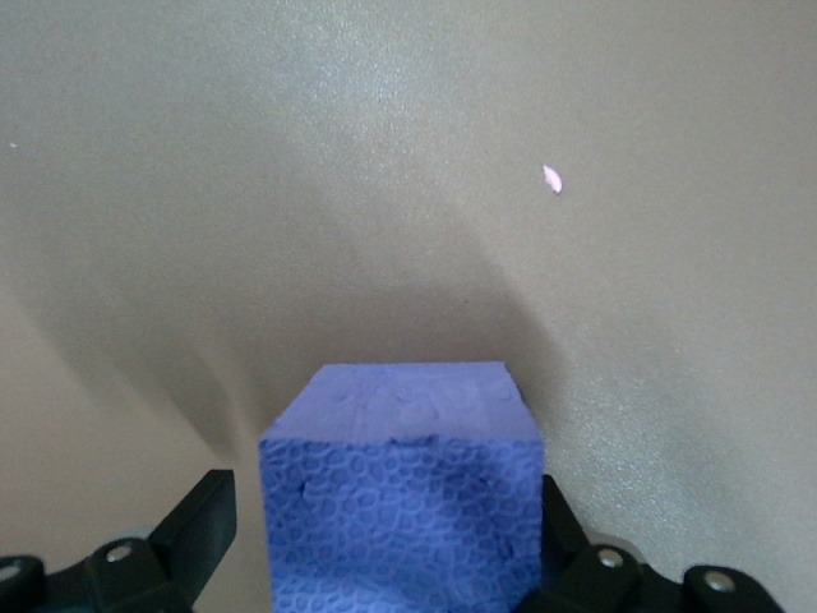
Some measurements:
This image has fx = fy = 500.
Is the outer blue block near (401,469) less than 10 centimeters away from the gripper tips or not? Yes
